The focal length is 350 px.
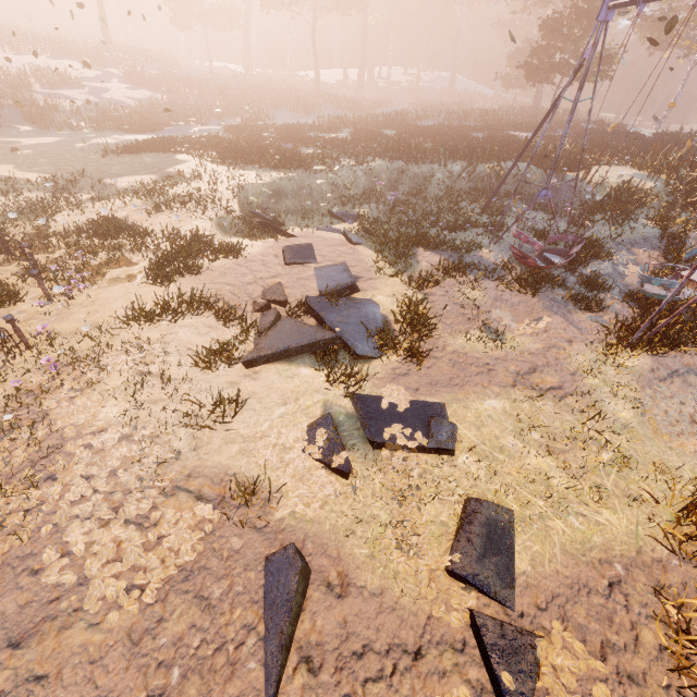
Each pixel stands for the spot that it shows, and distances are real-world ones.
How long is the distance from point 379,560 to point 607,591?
259 cm

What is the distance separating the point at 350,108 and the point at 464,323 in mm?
46570

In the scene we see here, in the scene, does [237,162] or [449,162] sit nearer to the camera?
[237,162]

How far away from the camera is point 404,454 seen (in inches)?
211

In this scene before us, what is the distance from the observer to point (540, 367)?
706cm

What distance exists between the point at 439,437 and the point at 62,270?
10460mm

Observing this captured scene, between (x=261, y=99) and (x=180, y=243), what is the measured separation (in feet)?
139

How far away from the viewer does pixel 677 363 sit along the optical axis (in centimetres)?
726

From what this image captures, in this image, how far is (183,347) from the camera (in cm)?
702

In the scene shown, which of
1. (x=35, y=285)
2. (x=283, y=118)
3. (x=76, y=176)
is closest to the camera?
(x=35, y=285)

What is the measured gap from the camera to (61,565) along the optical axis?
3.84 meters

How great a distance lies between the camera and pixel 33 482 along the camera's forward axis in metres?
4.53

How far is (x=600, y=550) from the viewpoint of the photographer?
4.32 meters

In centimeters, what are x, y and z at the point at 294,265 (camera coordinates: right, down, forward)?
(-165, -255, 1067)

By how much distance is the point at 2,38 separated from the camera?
133 feet

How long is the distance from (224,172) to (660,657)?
19334 millimetres

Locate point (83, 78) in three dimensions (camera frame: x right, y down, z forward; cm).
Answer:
(-2673, -2717, 3512)

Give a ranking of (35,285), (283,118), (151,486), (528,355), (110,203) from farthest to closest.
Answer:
1. (283,118)
2. (110,203)
3. (35,285)
4. (528,355)
5. (151,486)

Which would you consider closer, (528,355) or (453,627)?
(453,627)

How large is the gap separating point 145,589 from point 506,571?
13.6ft

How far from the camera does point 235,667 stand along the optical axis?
134 inches

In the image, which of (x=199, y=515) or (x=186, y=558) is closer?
(x=186, y=558)

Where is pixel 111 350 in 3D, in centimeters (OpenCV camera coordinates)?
(-454, 3, 668)
